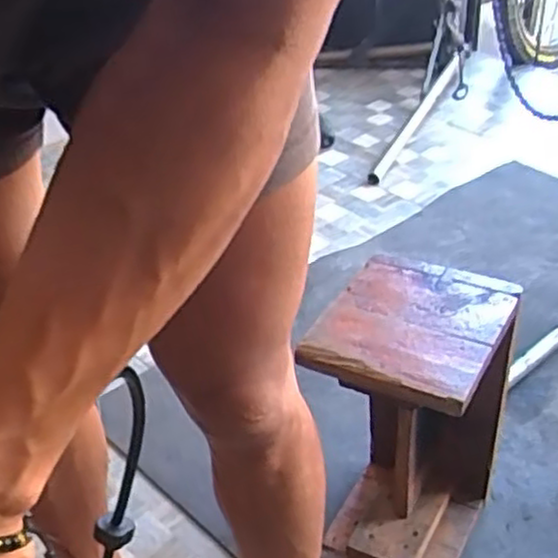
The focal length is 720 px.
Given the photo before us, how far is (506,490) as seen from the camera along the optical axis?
1.10 m

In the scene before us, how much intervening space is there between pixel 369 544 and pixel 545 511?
0.996ft

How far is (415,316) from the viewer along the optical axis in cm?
83.6

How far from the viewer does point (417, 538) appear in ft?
3.20

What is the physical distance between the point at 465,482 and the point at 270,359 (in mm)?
604

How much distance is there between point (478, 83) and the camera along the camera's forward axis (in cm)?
252.5

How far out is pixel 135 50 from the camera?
341mm

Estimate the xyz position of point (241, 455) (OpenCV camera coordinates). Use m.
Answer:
(-0.032, 0.155, 0.614)

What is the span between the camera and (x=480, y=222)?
1746mm

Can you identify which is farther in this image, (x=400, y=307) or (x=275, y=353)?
(x=400, y=307)

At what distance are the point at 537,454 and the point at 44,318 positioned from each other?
1023 mm

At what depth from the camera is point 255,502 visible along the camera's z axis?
660 millimetres

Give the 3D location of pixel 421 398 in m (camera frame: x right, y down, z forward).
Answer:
(0.148, 0.125, 0.724)

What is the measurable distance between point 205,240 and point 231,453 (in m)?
0.33

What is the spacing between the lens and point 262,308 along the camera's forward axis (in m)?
0.55

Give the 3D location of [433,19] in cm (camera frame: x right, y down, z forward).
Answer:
(47.3, -74.8, 231.9)

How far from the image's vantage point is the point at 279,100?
1.086ft

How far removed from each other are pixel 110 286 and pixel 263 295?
221 mm

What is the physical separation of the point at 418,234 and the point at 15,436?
154.3 centimetres
